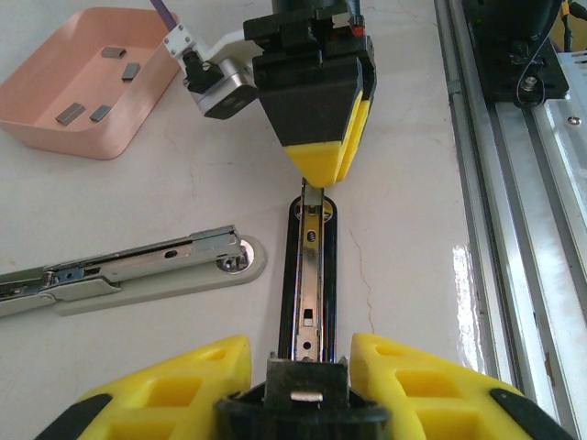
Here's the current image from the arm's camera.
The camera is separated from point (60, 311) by 250 millimeters.
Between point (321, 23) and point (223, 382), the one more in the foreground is point (223, 382).
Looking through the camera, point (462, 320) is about 231 millimeters away.
